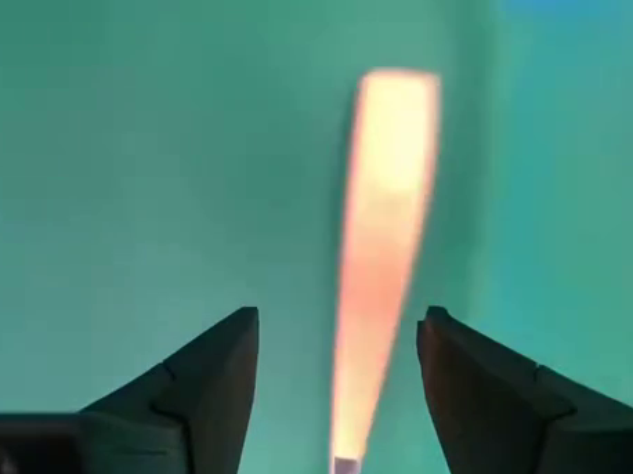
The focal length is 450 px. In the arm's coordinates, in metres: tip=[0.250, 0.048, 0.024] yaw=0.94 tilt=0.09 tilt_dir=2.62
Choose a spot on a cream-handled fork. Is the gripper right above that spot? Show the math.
Cream-handled fork: at (380, 237)
Spot straight below the gripper: (331, 296)
Offset right in the picture ≈ 0.013 m
Offset up in the picture ≈ 0.018 m
Picture right, in the arm's axes = (cos(yaw), sin(yaw)) = (cos(0.94), sin(0.94)) = (0.590, 0.808)
Picture up, in the arm's axes = (-sin(yaw), cos(yaw)) = (-0.808, 0.590)
Move = offset right × picture right + offset up × picture up = 0.013 × (0.590, 0.808) + 0.018 × (-0.808, 0.590) = (-0.007, 0.021) m
Goal = tip + move = (0.250, 0.048) + (-0.007, 0.021) = (0.243, 0.069) m
Length of the move = √((-0.007)² + 0.021²) = 0.022 m
Lined up (within 0.02 m)? 0.022 ≥ 0.02, so no
